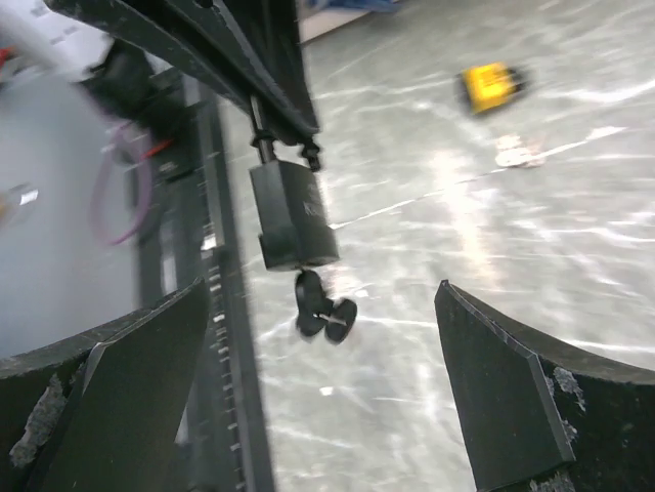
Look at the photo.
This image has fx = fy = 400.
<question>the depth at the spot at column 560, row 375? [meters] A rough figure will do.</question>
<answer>about 0.07 m</answer>
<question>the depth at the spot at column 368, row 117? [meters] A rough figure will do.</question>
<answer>about 0.50 m</answer>
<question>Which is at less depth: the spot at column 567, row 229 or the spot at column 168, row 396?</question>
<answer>the spot at column 168, row 396</answer>
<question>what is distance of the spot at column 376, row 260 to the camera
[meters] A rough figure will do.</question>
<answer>about 0.44 m</answer>
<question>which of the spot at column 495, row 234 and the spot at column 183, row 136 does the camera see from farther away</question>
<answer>the spot at column 183, row 136</answer>
